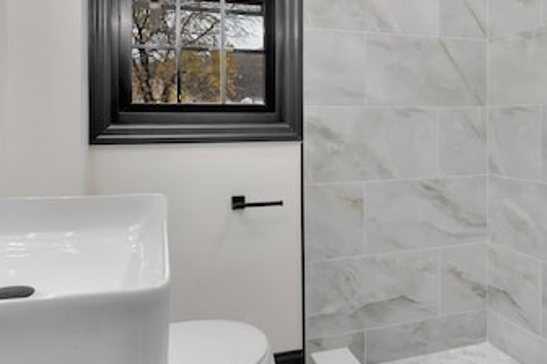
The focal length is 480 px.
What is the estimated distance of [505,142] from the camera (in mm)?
2102

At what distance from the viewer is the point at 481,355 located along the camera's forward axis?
223 centimetres

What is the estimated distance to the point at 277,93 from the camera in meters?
2.02

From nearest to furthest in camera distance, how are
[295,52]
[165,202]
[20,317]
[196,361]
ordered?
[20,317] → [165,202] → [196,361] → [295,52]

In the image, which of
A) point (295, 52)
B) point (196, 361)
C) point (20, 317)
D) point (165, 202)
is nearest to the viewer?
point (20, 317)

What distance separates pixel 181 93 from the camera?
200 cm

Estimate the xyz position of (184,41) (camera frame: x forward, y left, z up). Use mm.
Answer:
(1980, 368, 594)

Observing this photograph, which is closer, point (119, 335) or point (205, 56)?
point (119, 335)

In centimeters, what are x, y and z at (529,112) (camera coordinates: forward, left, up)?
(195, -109, 29)

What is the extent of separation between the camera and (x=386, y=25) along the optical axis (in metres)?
2.00

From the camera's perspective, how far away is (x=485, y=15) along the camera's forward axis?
2132mm

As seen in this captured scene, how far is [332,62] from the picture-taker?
1967 millimetres

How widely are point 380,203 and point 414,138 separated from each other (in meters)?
0.33

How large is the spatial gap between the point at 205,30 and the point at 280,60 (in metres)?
0.34

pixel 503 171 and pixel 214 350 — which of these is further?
pixel 503 171

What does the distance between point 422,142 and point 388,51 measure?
1.43 feet

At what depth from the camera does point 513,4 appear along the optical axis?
1976 millimetres

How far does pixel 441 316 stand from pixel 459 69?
114cm

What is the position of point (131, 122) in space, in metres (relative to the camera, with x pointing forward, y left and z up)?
(1.90, 0.55, 0.24)

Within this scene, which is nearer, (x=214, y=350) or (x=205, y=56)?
(x=214, y=350)

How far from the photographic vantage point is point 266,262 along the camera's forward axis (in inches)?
79.1

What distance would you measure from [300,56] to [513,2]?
988 millimetres

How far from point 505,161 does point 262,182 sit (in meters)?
1.11
